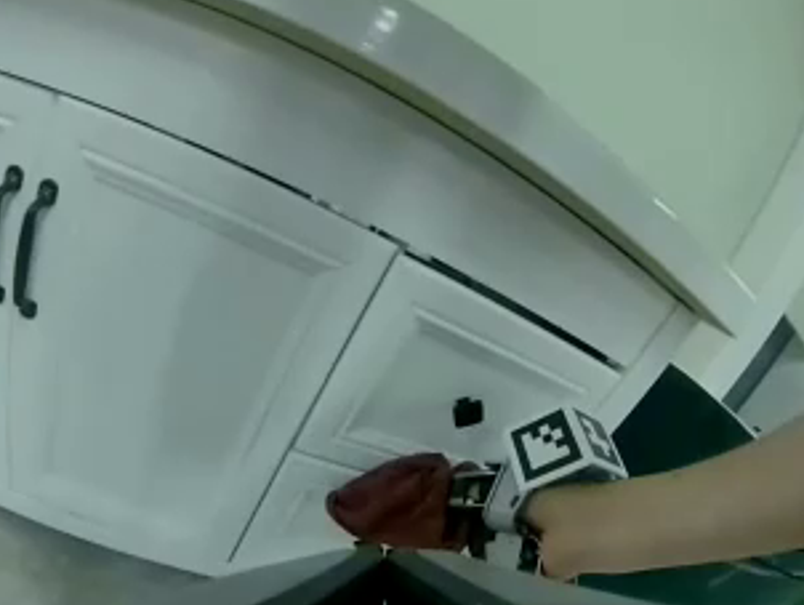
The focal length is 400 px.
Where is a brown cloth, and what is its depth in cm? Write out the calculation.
Position in the image: (400, 502)
Opposite edges: (328, 502), (445, 502)
Apparent size = 445 − 328 = 117 px
Physical size ≈ 12.2 cm
Distance = focal length × physical size ÷ apparent size = 400 × 12.2 ÷ 117 = 41.7 cm
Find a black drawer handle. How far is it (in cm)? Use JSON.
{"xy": [43, 190], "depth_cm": 23.5}
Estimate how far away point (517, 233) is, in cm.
30.2
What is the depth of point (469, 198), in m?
0.284
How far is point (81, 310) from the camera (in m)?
0.288
